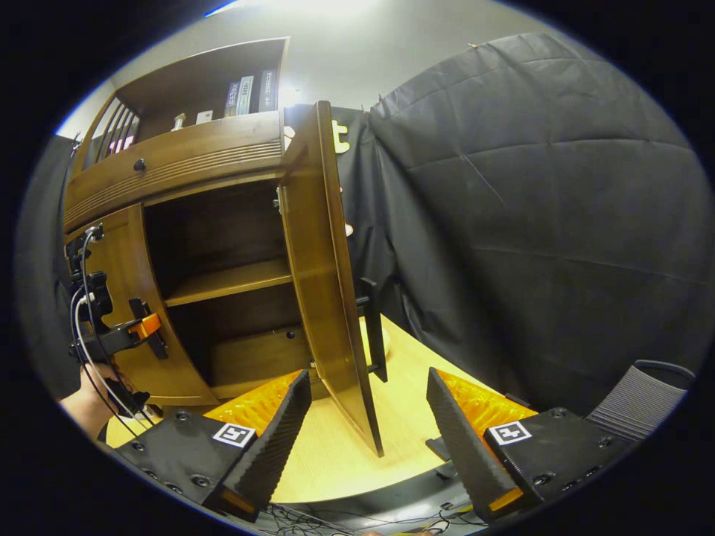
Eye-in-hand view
Question: Is pixel (x=363, y=401) nearer to the point the photo was taken from than pixel (x=331, y=130)?
Answer: No.

Question: Report the point-to-point distance between pixel (x=363, y=401) and pixel (x=405, y=109). Use a full sentence.
Answer: distance from pixel (x=363, y=401) to pixel (x=405, y=109) is roughly 114.9 cm

Question: camera-to-pixel (x=369, y=230) minus camera-to-pixel (x=405, y=109)? Use a full sentence.
Answer: Measured from the camera, pixel (x=369, y=230) sits behind pixel (x=405, y=109) by 34.4 cm.

Question: How far does pixel (x=503, y=242) lie from the point of view of this shot? Use a full sentence.
Answer: Relative to the camera, pixel (x=503, y=242) sits at a depth of 61.3 cm.

